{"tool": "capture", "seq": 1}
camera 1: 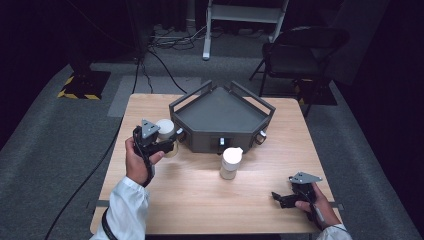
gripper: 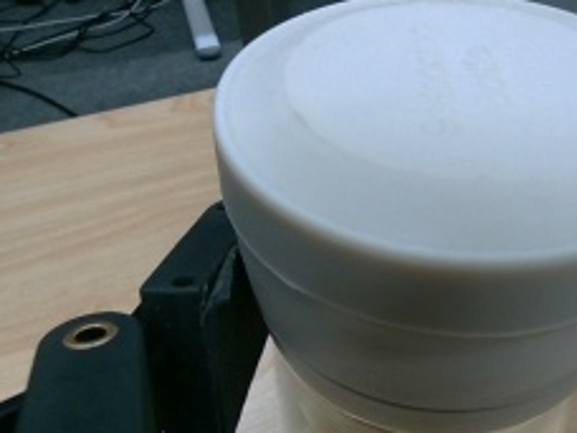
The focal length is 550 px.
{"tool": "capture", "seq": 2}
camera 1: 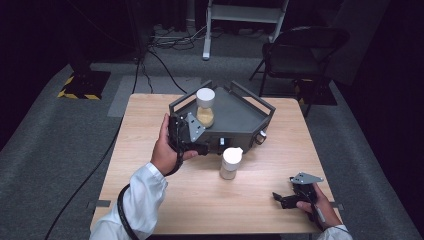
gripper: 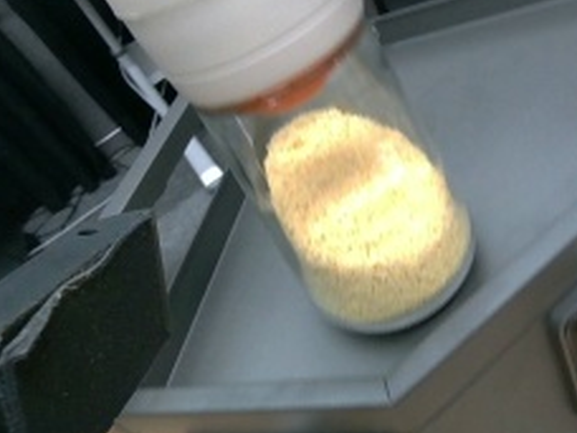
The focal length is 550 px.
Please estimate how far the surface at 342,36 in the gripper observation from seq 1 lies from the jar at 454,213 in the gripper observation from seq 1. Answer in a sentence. The straight-line distance between the surface at 342,36 in the gripper observation from seq 1 and the jar at 454,213 in the gripper observation from seq 1 is 4 centimetres.
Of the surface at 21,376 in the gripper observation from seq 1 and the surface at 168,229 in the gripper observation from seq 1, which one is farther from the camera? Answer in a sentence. Of the surface at 168,229 in the gripper observation from seq 1 and the surface at 21,376 in the gripper observation from seq 1, the one farther from the camera is the surface at 168,229 in the gripper observation from seq 1.
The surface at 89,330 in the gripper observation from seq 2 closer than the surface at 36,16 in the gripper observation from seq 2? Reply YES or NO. YES
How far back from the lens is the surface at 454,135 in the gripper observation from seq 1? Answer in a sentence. Measured from the camera, the surface at 454,135 in the gripper observation from seq 1 is 6 centimetres away.
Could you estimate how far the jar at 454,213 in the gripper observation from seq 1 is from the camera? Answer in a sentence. The distance from the camera to the jar at 454,213 in the gripper observation from seq 1 is 6 centimetres.
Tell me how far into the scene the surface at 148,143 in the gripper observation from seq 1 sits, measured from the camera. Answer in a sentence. The camera sees the surface at 148,143 in the gripper observation from seq 1 at a depth of 36 centimetres.
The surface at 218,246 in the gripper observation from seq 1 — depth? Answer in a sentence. The camera depth at the surface at 218,246 in the gripper observation from seq 1 is 9 centimetres.
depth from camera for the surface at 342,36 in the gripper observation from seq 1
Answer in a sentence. The camera depth at the surface at 342,36 in the gripper observation from seq 1 is 8 centimetres.
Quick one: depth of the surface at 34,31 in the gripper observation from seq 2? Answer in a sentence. Along the camera's viewing axis, the surface at 34,31 in the gripper observation from seq 2 is 178 centimetres out.
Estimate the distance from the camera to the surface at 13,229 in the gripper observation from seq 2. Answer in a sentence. The camera depth at the surface at 13,229 in the gripper observation from seq 2 is 187 centimetres.
